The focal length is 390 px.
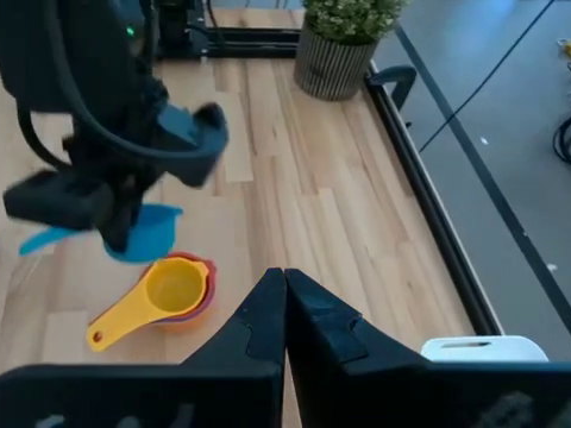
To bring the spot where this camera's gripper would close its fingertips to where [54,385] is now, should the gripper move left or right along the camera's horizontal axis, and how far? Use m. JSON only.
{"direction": "left", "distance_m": 0.021}

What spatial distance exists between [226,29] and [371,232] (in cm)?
51.2

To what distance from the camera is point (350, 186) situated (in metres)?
0.617

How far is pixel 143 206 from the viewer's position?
0.314m

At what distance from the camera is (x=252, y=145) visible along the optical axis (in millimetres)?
629

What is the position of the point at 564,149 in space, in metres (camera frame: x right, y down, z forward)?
(1.495, -0.349, 2.209)

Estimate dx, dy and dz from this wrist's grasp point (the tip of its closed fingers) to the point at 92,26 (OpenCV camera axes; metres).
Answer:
(-0.083, -0.100, 0.048)

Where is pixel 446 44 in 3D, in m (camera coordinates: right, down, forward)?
(1.091, -1.156, 2.729)

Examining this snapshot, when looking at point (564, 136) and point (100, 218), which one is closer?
point (100, 218)

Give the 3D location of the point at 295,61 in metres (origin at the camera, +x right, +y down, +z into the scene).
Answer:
(0.018, -0.307, 0.780)

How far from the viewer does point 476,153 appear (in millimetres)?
2108

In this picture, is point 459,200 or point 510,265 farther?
point 459,200

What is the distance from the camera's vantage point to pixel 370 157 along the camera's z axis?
2.164ft

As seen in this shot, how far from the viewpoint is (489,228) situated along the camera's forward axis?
5.966 feet

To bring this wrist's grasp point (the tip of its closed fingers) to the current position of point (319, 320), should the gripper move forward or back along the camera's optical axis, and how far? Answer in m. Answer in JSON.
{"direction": "back", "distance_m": 0.034}

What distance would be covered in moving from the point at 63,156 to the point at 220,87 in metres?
0.298

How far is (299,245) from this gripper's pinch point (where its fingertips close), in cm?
42.9

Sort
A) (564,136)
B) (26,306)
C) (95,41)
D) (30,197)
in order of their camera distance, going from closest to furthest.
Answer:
(95,41) < (30,197) < (26,306) < (564,136)

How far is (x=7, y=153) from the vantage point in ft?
1.748

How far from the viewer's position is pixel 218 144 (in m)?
0.271

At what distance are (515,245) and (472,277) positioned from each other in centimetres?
146.1

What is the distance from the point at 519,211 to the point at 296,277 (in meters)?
2.123

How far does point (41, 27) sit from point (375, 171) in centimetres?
55.1

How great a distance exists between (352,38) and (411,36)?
2416 millimetres

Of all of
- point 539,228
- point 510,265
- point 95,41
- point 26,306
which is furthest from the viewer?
point 539,228

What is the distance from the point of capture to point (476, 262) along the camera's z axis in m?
1.698

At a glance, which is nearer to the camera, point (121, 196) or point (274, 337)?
point (274, 337)
